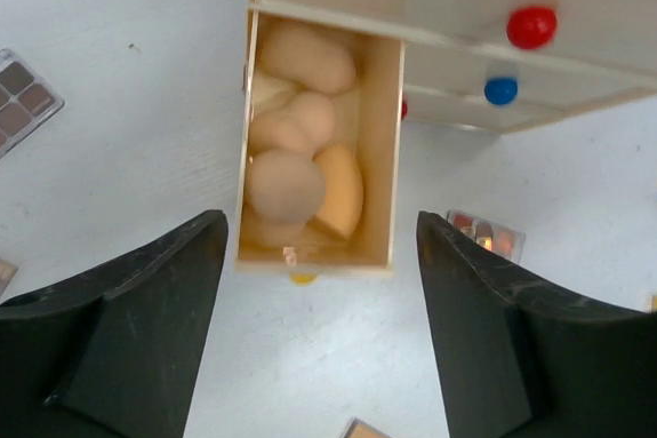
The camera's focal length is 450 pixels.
Query: To make more packing room between the gripper and the brown-toned palette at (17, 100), which direction should the brown-toned palette be pushed, as seen from the camera, left or right?
Result: left
Query: A speaker who always confuses left and right asks for 'the right one' of the tan egg-shaped sponge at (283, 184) and the brown-toned palette in this picture. Which do they actually want, the brown-toned palette or the tan egg-shaped sponge?
Result: the brown-toned palette
Query: If the picture were mirrored top-to-bottom, would the tan egg-shaped sponge then sit nearer the top edge than the brown-toned palette?
Result: yes
Query: If y coordinates were measured upward from the bottom edge of the photo, which of the brown-toned palette or the tan egg-shaped sponge would have the larger y?
Result: the brown-toned palette
